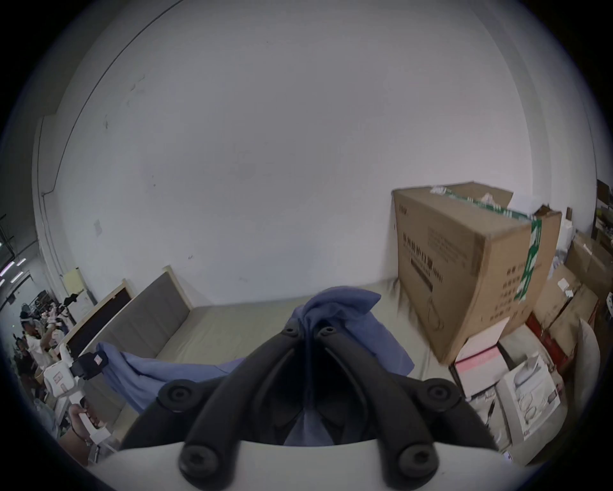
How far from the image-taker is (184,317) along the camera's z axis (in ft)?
3.586

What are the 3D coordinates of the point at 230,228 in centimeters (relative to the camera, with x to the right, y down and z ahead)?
(-42.3, -9.5, 95.3)

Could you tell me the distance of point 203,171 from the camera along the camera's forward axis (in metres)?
0.833

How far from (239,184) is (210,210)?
0.240 meters

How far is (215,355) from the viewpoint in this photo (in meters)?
0.733

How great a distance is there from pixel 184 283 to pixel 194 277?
0.144 meters

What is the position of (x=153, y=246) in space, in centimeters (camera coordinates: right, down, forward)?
(-115.0, 0.4, 105.0)

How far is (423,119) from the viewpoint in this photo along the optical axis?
634 mm

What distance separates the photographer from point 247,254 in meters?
1.008

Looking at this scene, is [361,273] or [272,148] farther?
[361,273]

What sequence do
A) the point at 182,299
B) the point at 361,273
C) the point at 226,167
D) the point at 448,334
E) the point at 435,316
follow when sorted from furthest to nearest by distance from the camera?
the point at 182,299 > the point at 361,273 > the point at 226,167 > the point at 435,316 > the point at 448,334

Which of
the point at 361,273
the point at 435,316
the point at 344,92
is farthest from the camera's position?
the point at 361,273

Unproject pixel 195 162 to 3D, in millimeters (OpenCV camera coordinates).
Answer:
(-612, -458, 815)

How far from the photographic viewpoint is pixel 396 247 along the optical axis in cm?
92.4

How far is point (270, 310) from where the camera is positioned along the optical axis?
1.004 meters

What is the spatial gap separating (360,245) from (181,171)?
1.104 metres

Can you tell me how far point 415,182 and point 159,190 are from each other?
1508 mm

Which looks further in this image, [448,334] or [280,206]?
[280,206]

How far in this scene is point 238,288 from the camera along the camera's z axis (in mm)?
1109

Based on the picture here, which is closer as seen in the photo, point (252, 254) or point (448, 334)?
point (448, 334)

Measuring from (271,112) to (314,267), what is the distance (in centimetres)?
83.8

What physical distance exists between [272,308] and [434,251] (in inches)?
34.60

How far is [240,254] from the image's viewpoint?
101.2cm
